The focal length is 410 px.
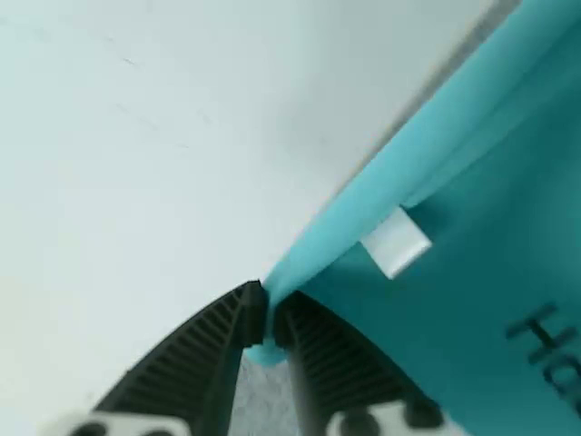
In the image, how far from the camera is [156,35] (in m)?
0.27

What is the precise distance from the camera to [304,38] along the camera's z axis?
0.26 m

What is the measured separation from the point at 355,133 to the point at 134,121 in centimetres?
14.9

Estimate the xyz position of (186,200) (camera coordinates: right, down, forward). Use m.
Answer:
(-0.071, -0.013, 0.284)

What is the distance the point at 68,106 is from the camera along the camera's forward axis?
28.3cm

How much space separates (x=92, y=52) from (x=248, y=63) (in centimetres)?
10.6

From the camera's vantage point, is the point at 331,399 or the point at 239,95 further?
the point at 239,95

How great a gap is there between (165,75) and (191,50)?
2.4 centimetres

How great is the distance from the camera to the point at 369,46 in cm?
26.3

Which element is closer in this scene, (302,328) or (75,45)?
(302,328)

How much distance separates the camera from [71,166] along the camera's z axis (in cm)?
28.8

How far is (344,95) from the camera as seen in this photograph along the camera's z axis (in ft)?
0.88

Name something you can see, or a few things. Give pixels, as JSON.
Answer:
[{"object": "teal shirt", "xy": [453, 272]}]

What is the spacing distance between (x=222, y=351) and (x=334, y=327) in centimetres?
3.0

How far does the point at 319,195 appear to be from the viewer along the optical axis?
27.7 cm

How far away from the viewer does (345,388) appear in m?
0.09

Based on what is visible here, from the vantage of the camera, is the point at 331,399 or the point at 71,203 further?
the point at 71,203

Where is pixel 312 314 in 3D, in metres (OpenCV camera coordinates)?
(0.007, 0.027, 0.116)
